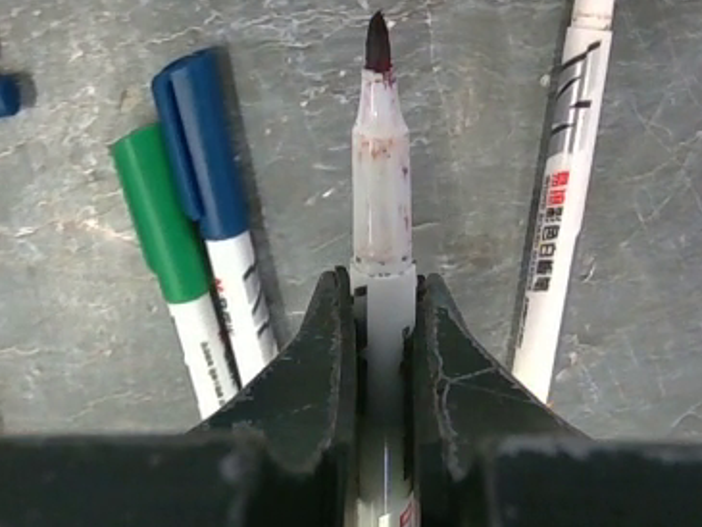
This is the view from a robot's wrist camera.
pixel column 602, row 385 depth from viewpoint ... 198 millimetres.
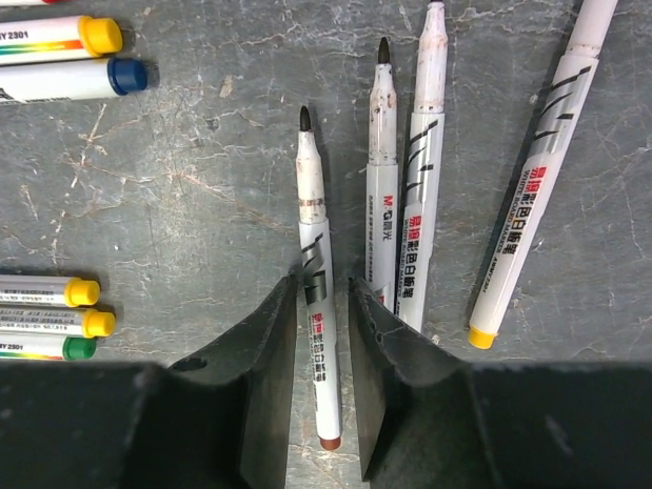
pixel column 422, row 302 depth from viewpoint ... 146 millimetres.
